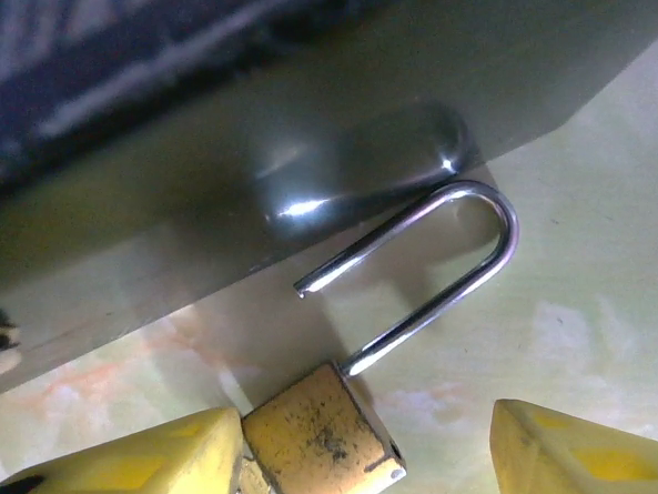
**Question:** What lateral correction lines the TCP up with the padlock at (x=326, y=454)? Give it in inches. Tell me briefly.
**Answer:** 0.3 inches to the left or so.

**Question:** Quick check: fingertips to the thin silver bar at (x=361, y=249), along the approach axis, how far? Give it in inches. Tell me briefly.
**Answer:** Around 1.1 inches forward.

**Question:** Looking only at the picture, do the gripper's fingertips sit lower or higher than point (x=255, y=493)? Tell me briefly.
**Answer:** In the picture, the gripper's fingertips appear higher than point (x=255, y=493).

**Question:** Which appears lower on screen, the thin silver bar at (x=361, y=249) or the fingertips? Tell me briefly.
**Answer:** The fingertips are lower in the image.

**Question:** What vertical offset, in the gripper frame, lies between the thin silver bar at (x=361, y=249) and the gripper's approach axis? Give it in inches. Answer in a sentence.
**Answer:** That's 1.2 inches up, gripper frame.

